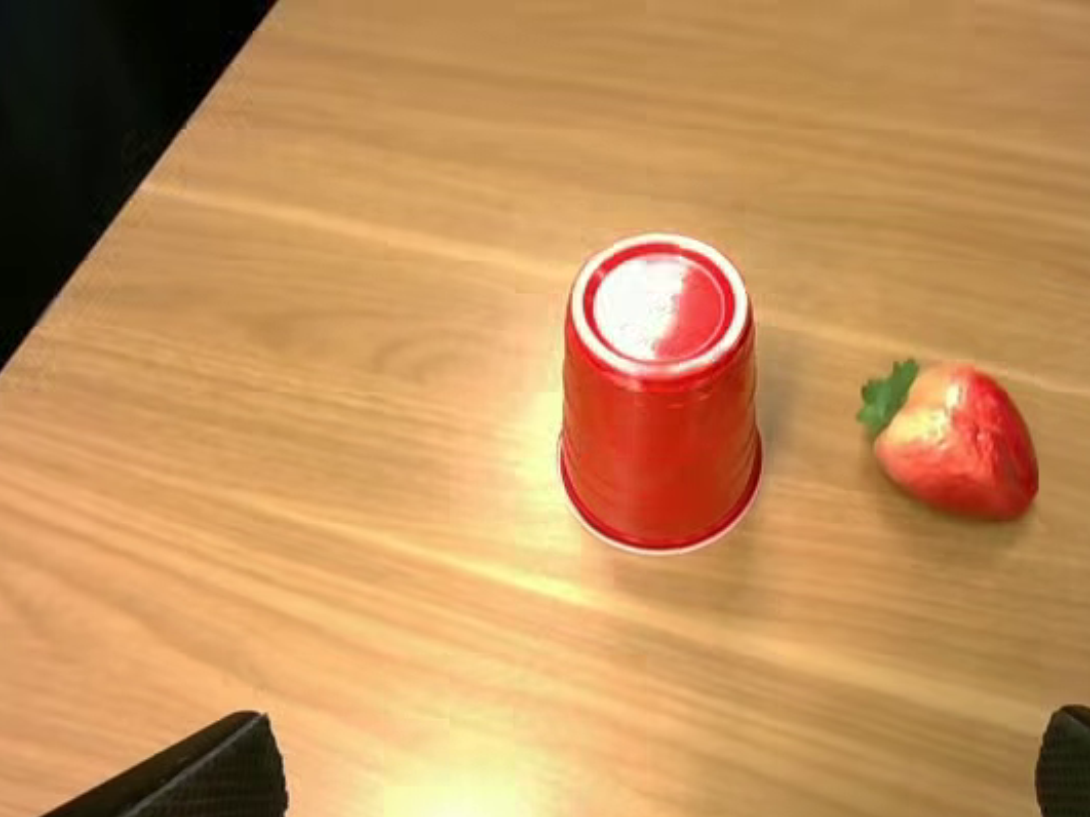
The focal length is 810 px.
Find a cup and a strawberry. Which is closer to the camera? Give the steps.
Cup: at (657, 438), depth ≈ 28.3 cm
Strawberry: at (949, 434), depth ≈ 32.2 cm
Comparison: 28.3 < 32.2
Closer to the camera: cup
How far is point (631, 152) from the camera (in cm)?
45.0
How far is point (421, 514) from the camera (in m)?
0.358
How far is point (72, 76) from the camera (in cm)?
48.9
